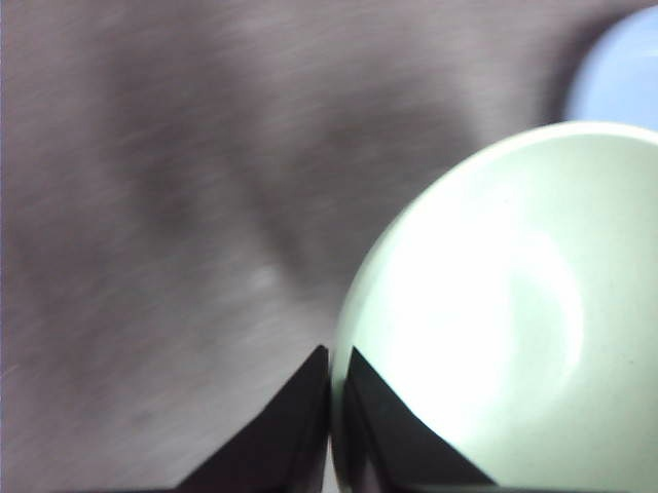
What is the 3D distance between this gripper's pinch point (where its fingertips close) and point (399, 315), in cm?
3.6

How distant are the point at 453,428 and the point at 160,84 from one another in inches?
8.40

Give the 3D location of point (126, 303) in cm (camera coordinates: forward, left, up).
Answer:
(22.9, 10.3, -2.8)

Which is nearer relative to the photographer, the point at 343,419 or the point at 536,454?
the point at 343,419

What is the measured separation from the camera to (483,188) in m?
0.137

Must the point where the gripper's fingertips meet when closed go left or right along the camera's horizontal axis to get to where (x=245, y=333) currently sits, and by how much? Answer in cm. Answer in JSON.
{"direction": "left", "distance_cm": 4.8}

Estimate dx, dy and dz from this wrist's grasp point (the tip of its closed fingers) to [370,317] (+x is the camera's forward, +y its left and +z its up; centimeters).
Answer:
(2.1, -1.0, 0.8)

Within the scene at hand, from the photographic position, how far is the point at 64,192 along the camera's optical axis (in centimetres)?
22.9

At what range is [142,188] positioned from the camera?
0.775 feet

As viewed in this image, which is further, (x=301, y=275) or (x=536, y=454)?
(x=301, y=275)

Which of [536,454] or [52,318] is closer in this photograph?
[536,454]

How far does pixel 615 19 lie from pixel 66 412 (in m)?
0.396

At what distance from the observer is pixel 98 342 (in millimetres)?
225

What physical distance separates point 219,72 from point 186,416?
178 mm

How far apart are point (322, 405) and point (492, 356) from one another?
0.301 ft

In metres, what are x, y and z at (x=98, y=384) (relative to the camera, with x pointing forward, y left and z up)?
(0.223, 0.113, -0.065)

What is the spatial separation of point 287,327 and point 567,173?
157mm

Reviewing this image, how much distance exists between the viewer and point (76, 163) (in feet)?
0.758

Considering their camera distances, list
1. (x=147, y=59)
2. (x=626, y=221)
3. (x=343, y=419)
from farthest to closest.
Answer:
(x=147, y=59) > (x=626, y=221) > (x=343, y=419)

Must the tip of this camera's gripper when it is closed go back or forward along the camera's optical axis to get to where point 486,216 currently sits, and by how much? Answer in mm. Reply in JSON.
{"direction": "forward", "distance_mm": 26}

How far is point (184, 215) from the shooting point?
0.784 feet

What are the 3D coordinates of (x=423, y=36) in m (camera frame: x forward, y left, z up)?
(0.278, -0.051, 0.125)

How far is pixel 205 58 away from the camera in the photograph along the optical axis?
24.9cm

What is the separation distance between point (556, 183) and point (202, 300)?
172mm

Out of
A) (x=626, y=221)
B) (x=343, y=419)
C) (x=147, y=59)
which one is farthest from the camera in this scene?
(x=147, y=59)

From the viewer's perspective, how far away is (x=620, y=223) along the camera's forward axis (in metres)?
0.146

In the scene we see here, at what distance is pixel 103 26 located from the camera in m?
0.240
